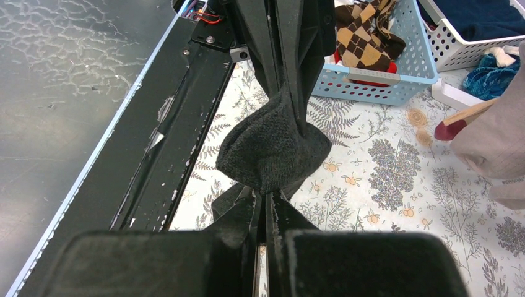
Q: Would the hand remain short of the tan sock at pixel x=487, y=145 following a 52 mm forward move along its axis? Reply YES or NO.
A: YES
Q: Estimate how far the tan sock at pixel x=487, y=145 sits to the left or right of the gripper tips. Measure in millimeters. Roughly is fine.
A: 248 mm to the right
